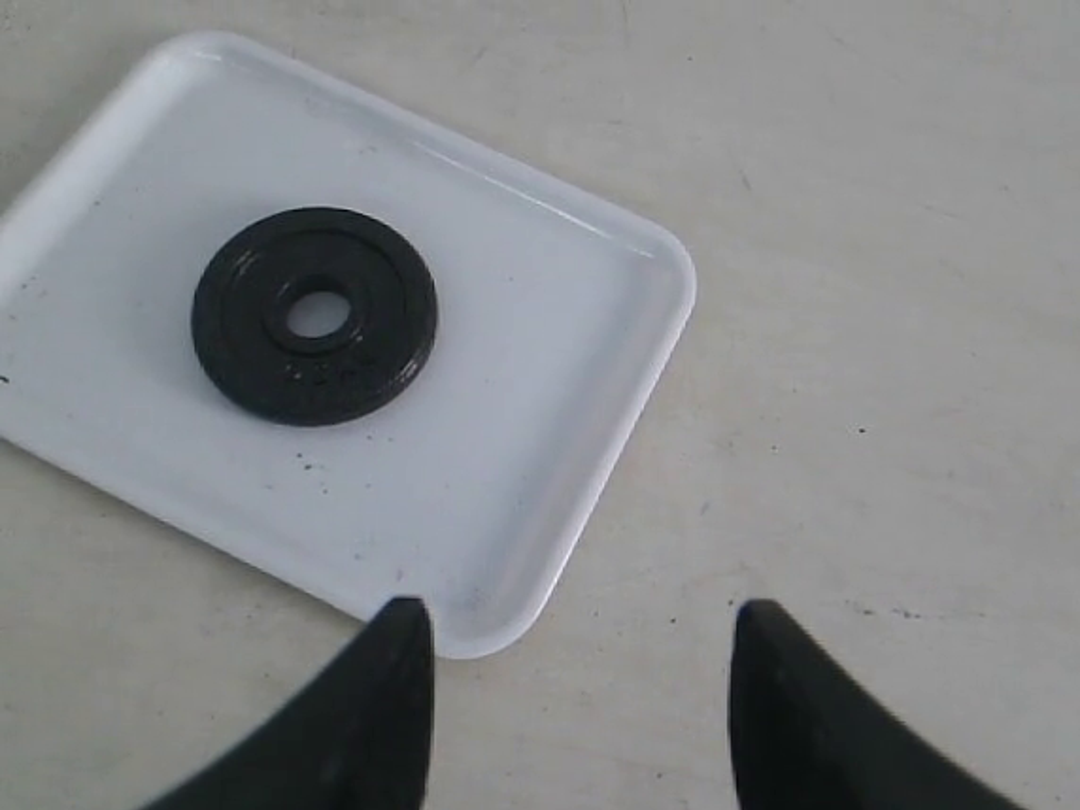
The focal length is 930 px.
I'm about to grab the black disc. How wide is it, in m? Answer in a sentence.
Answer: The true width of the black disc is 0.090 m.
What's the range from the camera to the black disc, in m? Answer in a sentence.
Answer: The black disc lies at roughly 0.346 m from the camera.
